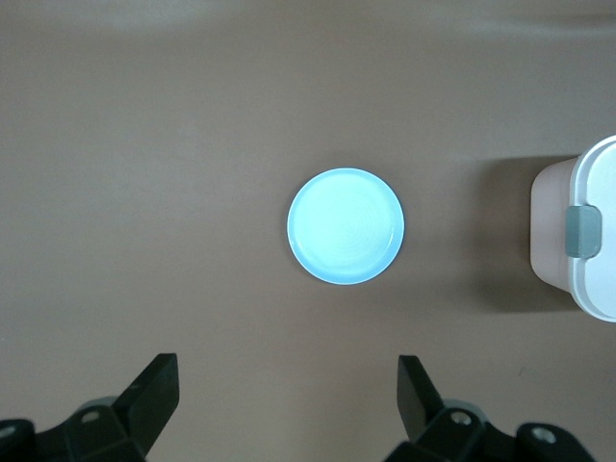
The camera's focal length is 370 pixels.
The depth of the point at (451, 323) is 62.6 centimeters.
Taking depth into account, the bare blue plate at (346, 226) and the point at (432, 170) are 16.8 centimeters apart.
Relative to the camera, the bare blue plate at (346, 226) sits at a depth of 60.8 centimeters.
